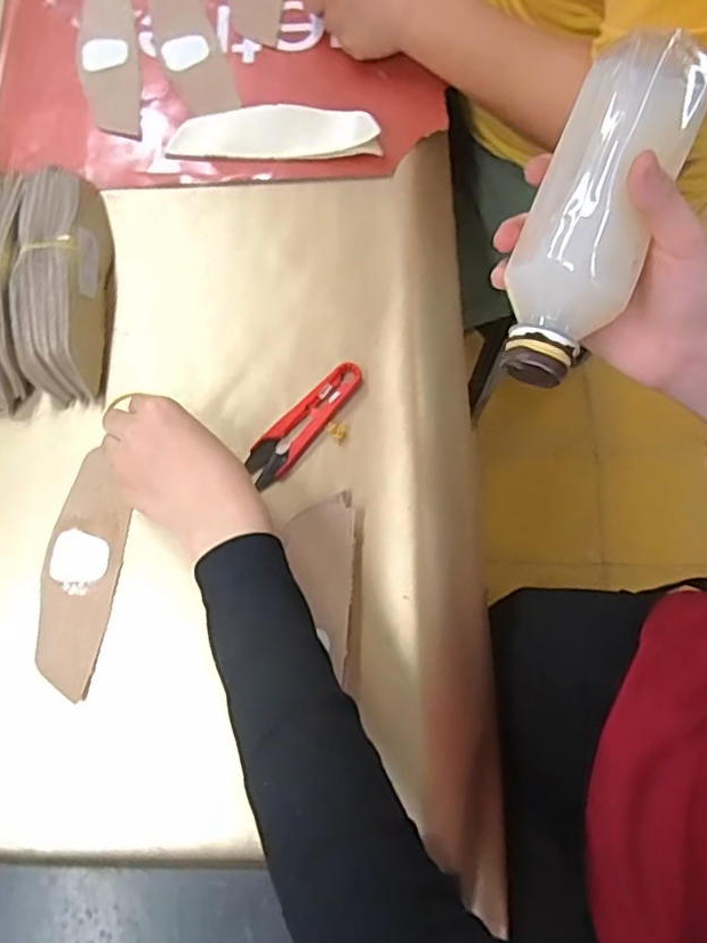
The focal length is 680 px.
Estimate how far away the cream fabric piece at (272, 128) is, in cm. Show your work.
Opposite edges: (171, 135), (380, 135)
Physical size ≈ 16.7 cm
Apparent size = 380 - 171 = 209 px
Distance = focal length * physical size / apparent size = 680 * 16.7 / 209 = 54.3 cm
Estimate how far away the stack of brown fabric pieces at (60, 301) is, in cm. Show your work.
Opposite edges: (68, 170), (54, 400)
Physical size ≈ 16.8 cm
Apparent size = sqrt((68 - 54)^2 + (400 - 170)^2) = 230 px
Distance = focal length * physical size / apparent size = 680 * 16.8 / 230 = 49.7 cm
